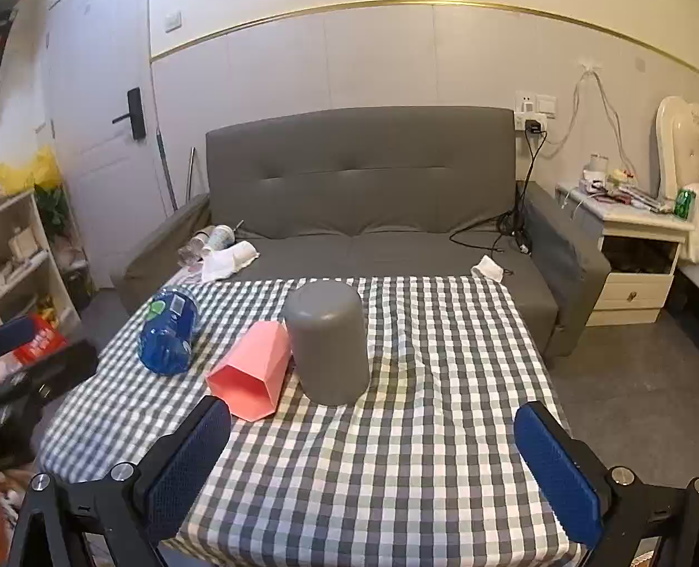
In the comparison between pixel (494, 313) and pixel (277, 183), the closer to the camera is pixel (494, 313).
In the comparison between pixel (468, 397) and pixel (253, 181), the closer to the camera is pixel (468, 397).
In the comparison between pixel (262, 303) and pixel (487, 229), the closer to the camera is pixel (262, 303).
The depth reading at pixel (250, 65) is 111.3 centimetres.
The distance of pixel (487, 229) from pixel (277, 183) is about 77.7 centimetres.
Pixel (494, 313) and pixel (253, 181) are 107.4 centimetres apart.
